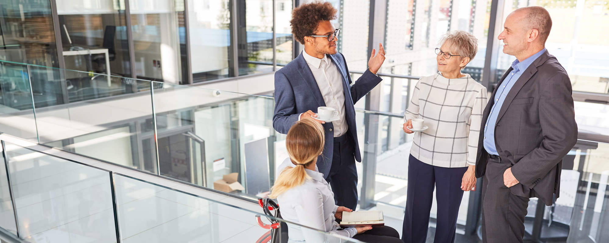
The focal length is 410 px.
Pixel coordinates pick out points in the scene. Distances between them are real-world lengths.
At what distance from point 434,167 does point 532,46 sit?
2.60ft

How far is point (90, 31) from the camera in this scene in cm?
514

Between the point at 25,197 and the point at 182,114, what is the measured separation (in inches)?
67.8

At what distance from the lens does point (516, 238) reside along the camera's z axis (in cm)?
192

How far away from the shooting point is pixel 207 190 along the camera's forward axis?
3832mm

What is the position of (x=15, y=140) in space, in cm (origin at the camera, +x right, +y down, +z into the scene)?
(-328, 21, 463)

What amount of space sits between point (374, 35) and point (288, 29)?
173 centimetres

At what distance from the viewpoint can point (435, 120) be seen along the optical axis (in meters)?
2.18

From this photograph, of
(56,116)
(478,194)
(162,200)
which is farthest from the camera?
(56,116)

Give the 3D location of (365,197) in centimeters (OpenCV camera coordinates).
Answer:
(57, 71, 379)

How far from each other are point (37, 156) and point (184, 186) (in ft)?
4.38

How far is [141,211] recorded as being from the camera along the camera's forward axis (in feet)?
6.84

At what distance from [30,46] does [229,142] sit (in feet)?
8.54

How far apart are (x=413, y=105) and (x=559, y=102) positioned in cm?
80

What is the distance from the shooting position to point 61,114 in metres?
4.61

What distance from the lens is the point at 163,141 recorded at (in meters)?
4.43

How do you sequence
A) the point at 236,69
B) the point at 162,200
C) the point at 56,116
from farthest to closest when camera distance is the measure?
the point at 236,69 > the point at 56,116 > the point at 162,200

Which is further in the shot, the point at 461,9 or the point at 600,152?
the point at 461,9

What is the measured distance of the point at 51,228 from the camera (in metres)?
2.69

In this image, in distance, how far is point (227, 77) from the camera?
264 inches

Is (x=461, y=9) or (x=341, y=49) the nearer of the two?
(x=461, y=9)

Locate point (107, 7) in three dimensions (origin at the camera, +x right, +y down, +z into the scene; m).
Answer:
(-2.48, -1.45, 5.16)

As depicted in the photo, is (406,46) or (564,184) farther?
(406,46)
